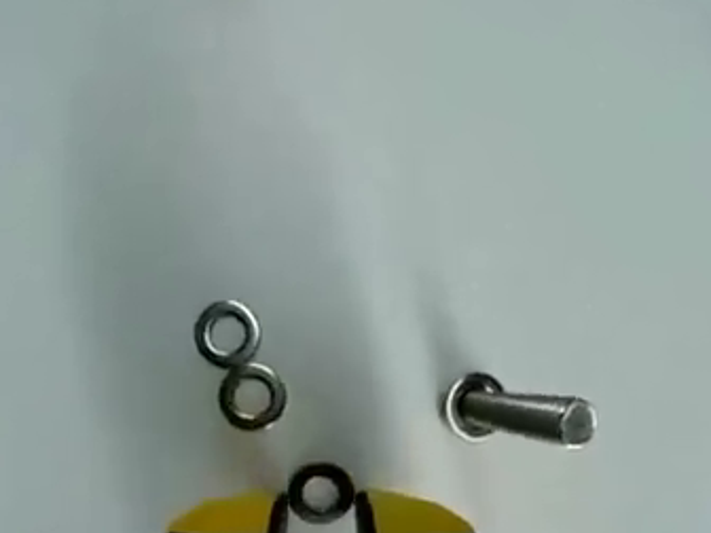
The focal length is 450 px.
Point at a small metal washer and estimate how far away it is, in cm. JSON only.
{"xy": [244, 373], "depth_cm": 12.9}
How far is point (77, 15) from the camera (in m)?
0.15
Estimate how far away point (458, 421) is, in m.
0.12
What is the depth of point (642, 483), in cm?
11.9
